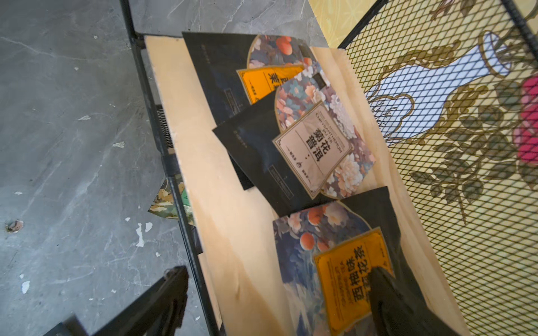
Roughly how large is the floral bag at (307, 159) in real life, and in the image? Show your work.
Physical span ≈ 6.9 cm
Edge pixels: (265, 96), (334, 199)
Apparent span = √((334 − 265)² + (199 − 96)²) = 124 px
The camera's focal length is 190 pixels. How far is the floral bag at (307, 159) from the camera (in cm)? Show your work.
Distance from the camera = focal length × physical span / apparent span = 190 × 6.9 / 124 = 10.6 cm
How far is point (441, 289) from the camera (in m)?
0.134
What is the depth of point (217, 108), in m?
0.096
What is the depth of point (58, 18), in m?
0.233
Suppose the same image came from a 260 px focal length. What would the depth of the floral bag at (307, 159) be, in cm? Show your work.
Distance from the camera = focal length × physical span / apparent span = 260 × 6.9 / 124 = 14.5 cm
